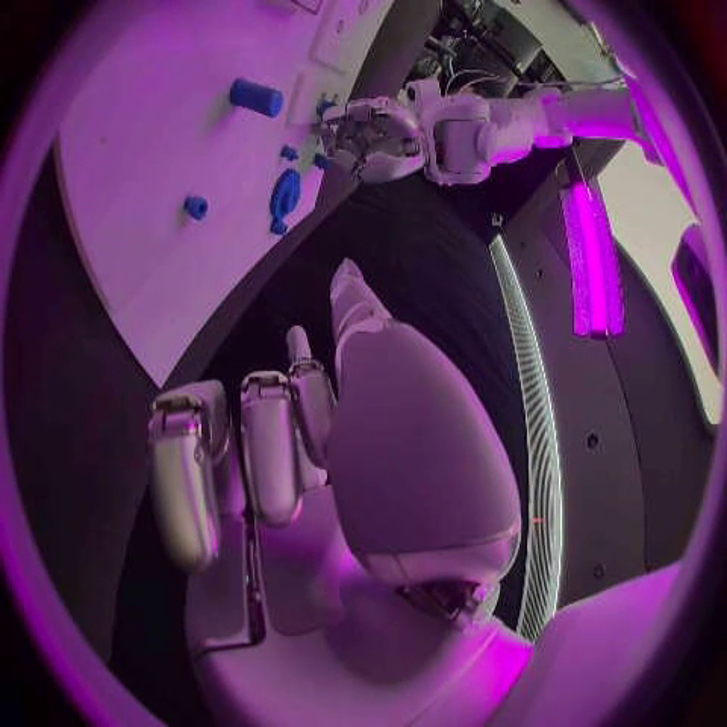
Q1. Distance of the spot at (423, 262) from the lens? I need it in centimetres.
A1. 131.8 centimeters

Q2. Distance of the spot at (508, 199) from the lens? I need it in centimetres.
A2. 200.3 centimeters

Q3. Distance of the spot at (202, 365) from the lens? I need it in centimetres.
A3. 24.7 centimeters

